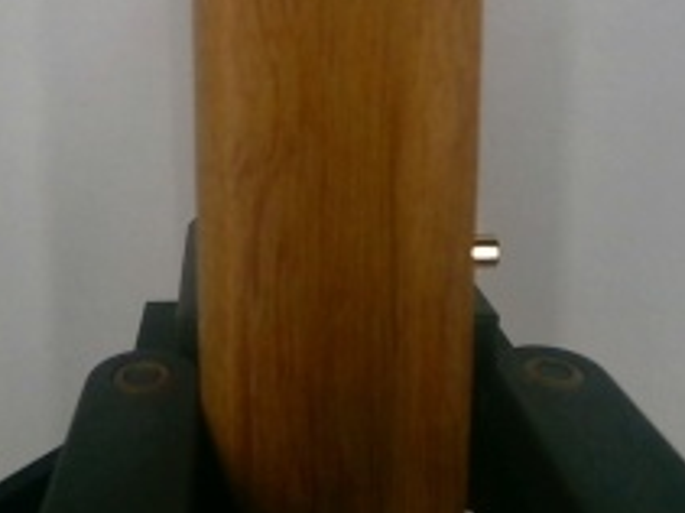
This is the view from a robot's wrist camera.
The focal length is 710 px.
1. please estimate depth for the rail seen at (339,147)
6.4 cm
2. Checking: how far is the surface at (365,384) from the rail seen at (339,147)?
2.3 cm
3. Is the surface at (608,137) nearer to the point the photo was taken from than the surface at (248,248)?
no
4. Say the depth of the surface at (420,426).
7.2 cm
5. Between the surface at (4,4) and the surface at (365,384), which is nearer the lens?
the surface at (365,384)
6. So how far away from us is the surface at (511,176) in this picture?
18.6 cm
